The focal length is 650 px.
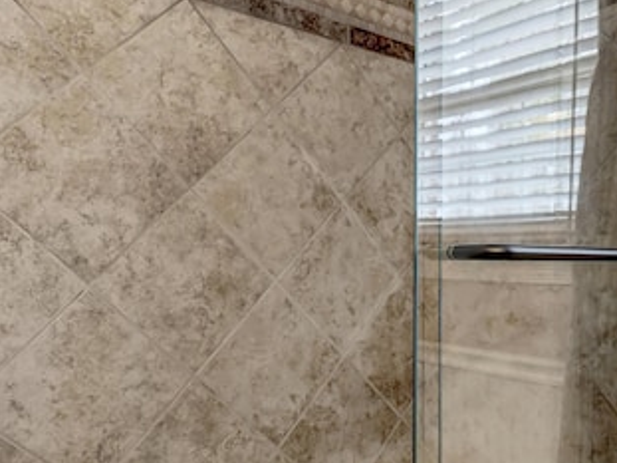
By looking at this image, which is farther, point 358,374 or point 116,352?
point 358,374

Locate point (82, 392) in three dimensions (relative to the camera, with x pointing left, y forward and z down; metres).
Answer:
(0.39, 1.23, 0.29)

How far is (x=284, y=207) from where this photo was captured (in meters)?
1.45

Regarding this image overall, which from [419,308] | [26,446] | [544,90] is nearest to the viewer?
[419,308]

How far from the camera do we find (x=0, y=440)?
3.79 ft

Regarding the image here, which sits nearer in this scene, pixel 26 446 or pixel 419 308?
pixel 419 308

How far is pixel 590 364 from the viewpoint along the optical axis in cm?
95

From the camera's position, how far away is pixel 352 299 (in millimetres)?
1552

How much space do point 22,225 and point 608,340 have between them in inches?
38.7

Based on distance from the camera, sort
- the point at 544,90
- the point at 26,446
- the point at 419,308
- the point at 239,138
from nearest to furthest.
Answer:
the point at 419,308, the point at 544,90, the point at 26,446, the point at 239,138

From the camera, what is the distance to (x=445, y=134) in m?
0.73

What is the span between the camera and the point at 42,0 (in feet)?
3.98

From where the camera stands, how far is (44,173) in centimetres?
121

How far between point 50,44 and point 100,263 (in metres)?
0.38

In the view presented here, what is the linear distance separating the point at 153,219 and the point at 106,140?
6.3 inches

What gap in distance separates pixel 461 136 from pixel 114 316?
2.56 feet

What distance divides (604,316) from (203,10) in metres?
0.96

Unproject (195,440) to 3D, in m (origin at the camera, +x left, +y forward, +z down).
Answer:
(0.22, 1.33, 0.42)

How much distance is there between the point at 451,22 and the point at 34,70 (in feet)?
2.50

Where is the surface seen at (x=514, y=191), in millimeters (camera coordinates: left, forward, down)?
(-272, 823, -53)

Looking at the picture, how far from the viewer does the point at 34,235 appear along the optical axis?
1.19 m

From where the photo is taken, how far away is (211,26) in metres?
1.37

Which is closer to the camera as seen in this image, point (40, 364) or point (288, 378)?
point (40, 364)
